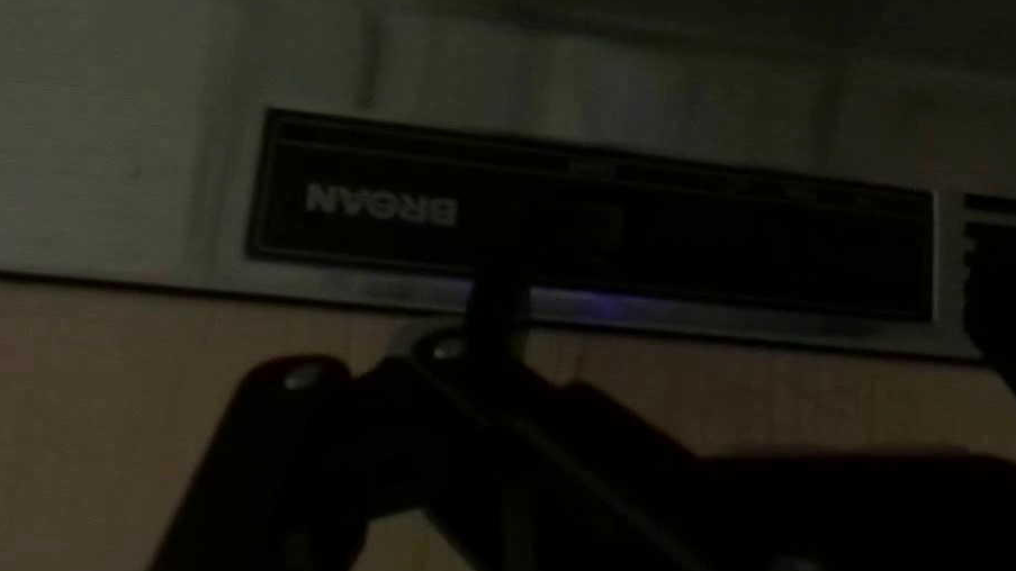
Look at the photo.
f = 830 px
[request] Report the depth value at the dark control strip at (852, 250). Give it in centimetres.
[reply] From the viewpoint of this photo, the dark control strip at (852, 250) is 18.1 centimetres away.
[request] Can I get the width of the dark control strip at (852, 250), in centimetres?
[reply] For the dark control strip at (852, 250), the width is 3.0 centimetres.
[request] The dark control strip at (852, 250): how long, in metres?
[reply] Lengthwise, the dark control strip at (852, 250) comes in at around 0.144 metres.
